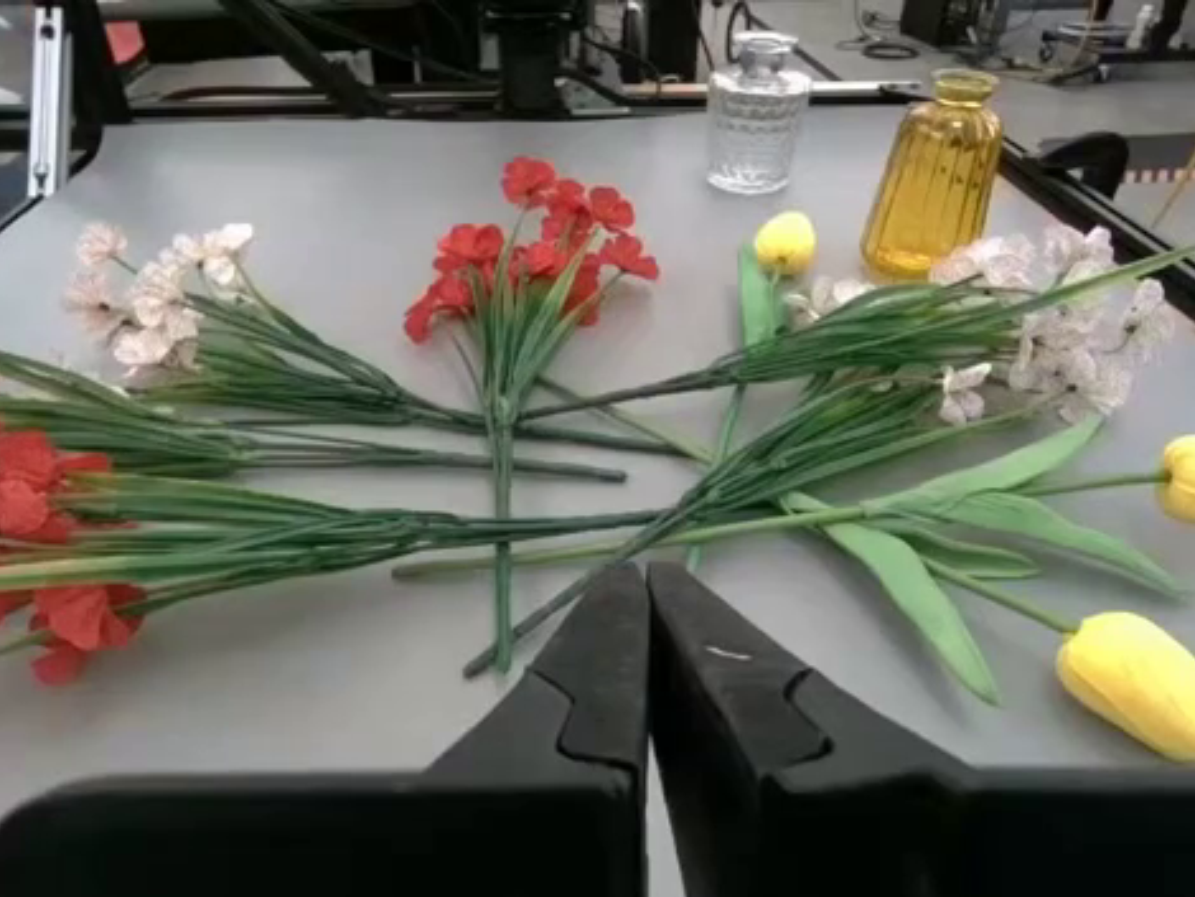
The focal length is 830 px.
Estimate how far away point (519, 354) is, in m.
0.387
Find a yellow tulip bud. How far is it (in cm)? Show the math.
Pixel: (1127, 669)
Endpoints: (1126, 730), (1183, 645)
Size in the image = sqrt((1183 - 1126)**2 + (730 - 645)**2) = 102 px
Real size ~ 3.1 cm
Distance from the camera = focal length * real size / size in the image = 830 * 3.1 / 102 = 25.2 cm
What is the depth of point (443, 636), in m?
0.279
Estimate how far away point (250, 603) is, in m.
0.290
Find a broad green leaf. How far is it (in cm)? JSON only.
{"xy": [1015, 468], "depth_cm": 33.4}
